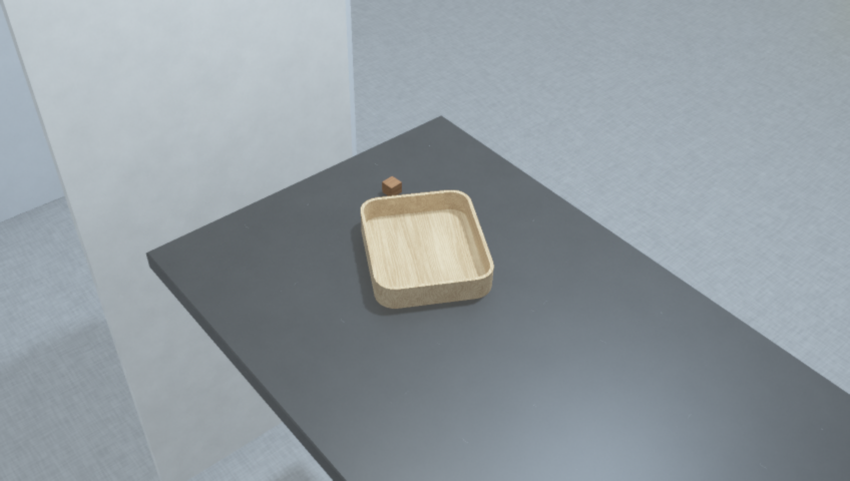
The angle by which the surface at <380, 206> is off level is 90°.
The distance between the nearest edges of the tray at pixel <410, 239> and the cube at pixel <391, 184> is 35 millimeters.
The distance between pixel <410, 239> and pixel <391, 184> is 103 millimeters.
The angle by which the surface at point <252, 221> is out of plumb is 90°.
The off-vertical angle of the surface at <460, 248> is 90°.
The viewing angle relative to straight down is 48°.
